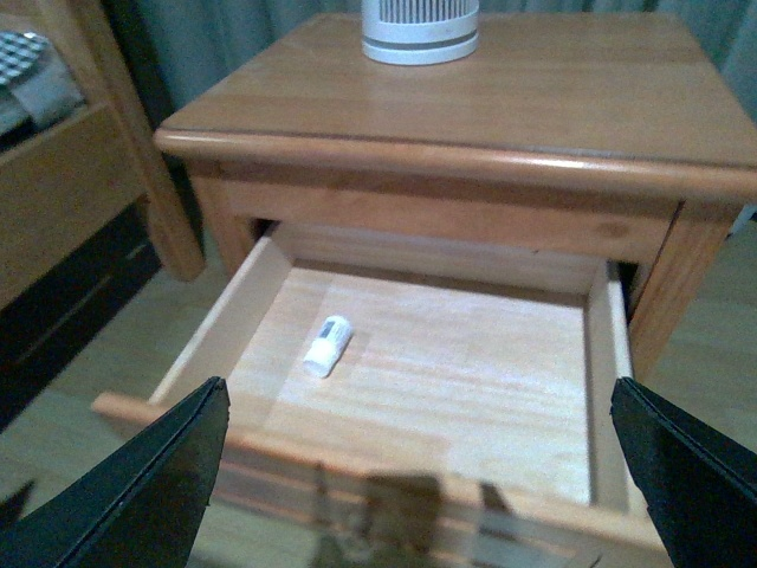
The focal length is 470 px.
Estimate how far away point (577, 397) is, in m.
0.409
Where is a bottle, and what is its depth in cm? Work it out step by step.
Position in the image: (328, 346)
Opposite edges: (312, 373), (344, 318)
Span in the image = √((344 − 312)² + (373 − 318)²) = 64 px
Actual span ≈ 6.2 cm
Depth = focal length × actual span / span in the image = 470 × 6.2 / 64 = 45.5 cm
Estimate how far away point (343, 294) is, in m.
0.518
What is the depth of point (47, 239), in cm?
65.8
